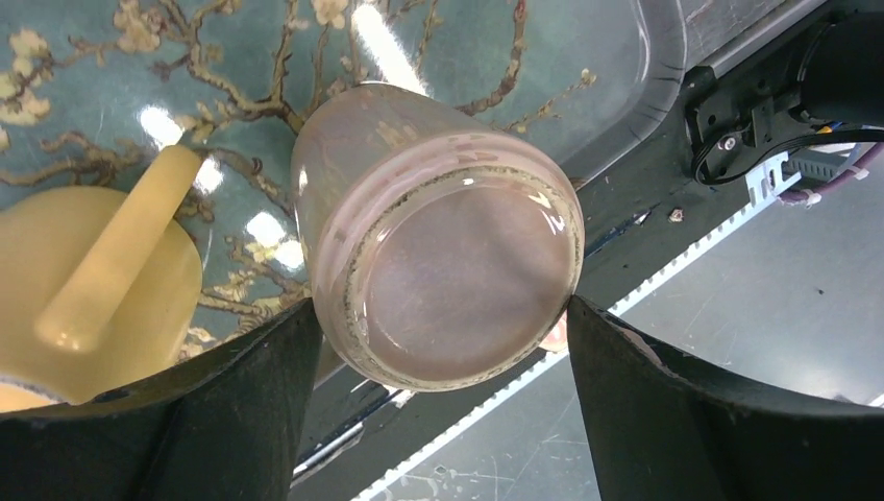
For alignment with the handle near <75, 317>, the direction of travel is left.
